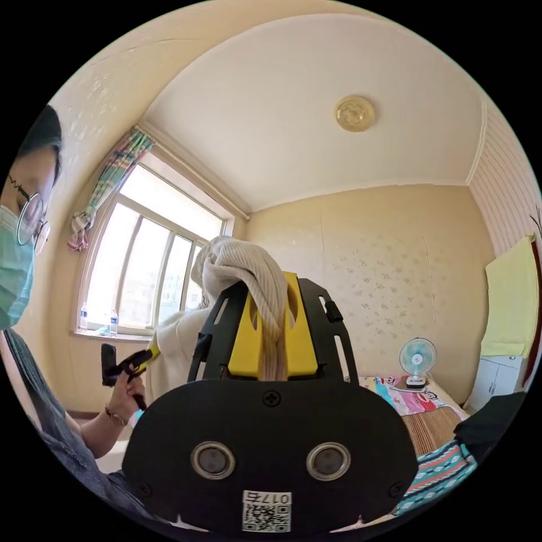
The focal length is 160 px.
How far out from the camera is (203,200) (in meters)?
2.198

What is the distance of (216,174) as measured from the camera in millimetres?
2040

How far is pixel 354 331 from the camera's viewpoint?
157.6 centimetres

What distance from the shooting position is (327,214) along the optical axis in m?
2.063

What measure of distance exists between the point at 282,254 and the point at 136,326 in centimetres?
208.5

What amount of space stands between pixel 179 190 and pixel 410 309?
11.090 feet

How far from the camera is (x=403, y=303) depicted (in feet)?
4.508

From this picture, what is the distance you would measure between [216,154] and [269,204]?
1.233 m

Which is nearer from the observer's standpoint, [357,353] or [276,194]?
[357,353]

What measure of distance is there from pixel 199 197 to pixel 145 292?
5.157 ft

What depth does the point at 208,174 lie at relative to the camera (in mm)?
1979

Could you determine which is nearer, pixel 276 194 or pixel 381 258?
pixel 381 258

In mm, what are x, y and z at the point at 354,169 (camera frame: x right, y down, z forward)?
(1105, -1434, 1657)

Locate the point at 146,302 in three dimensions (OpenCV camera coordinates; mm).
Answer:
(-1434, 295, 1469)

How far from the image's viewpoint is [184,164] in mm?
1634

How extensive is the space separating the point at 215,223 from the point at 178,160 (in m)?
1.220

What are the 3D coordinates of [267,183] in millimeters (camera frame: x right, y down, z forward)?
(-61, -1424, 2174)

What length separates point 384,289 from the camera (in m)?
1.515

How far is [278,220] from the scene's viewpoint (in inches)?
97.57

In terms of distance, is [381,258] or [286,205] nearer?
[381,258]

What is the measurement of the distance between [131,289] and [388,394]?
107.78 inches
